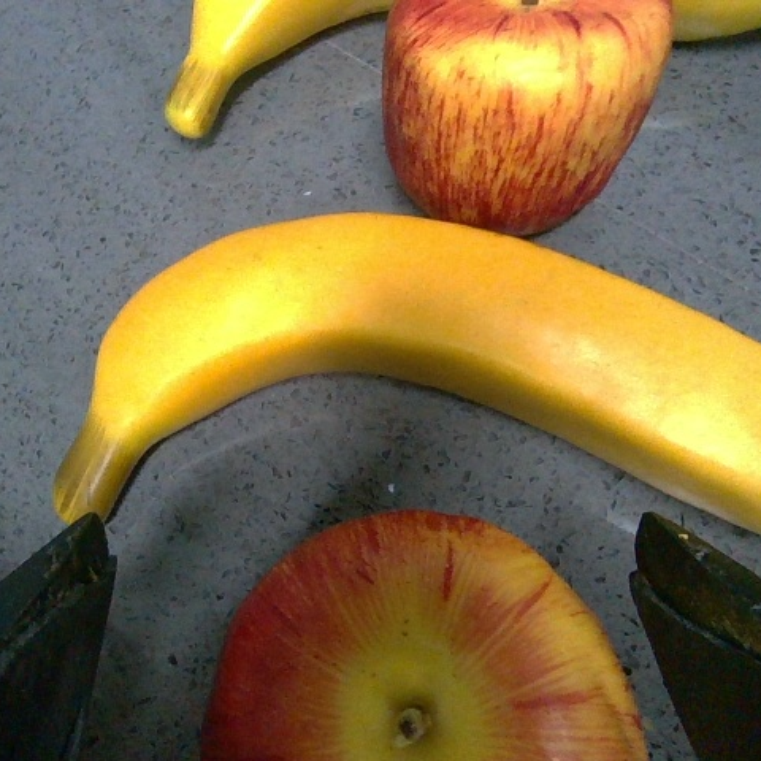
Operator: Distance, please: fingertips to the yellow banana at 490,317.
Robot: 6.0 centimetres
